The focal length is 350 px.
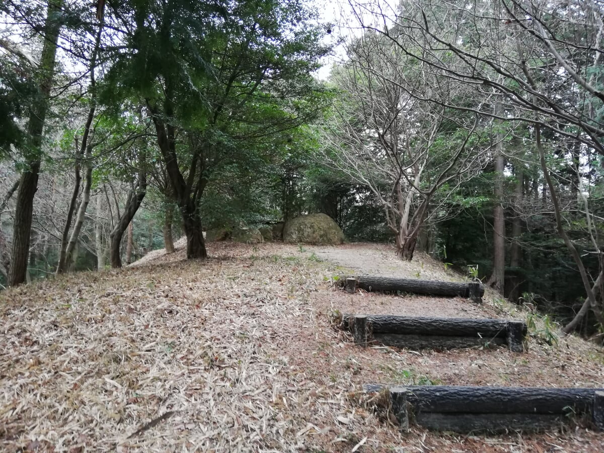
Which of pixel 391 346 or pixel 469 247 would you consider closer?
pixel 391 346

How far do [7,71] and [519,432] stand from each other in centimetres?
517

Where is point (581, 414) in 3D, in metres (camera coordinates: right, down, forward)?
(2.06, 1.39, 2.56)

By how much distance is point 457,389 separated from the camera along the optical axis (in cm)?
256

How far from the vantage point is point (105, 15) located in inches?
141

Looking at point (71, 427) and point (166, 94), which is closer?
point (71, 427)

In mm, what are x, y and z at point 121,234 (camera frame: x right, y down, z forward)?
(-4534, 208, 8695)

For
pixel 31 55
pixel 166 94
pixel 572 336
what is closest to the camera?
pixel 166 94

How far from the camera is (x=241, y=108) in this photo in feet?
21.7

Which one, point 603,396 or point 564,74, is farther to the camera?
point 564,74

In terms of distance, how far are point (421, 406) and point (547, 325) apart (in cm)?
260

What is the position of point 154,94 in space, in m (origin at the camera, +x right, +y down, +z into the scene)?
(-1.29, -1.15, 3.03)

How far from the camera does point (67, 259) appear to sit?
781cm

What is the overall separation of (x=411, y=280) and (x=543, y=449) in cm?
281

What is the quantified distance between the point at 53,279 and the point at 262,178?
190 inches

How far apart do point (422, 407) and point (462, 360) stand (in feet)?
3.87

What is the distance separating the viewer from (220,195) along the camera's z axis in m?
7.86

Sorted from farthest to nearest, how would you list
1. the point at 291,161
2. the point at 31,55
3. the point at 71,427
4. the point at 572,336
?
the point at 291,161 → the point at 31,55 → the point at 572,336 → the point at 71,427

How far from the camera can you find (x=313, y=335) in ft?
11.6

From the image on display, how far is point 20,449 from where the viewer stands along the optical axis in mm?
2014

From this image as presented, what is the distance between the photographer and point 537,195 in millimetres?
11266

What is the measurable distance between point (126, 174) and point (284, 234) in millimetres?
6169

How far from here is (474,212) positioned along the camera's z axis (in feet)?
40.2
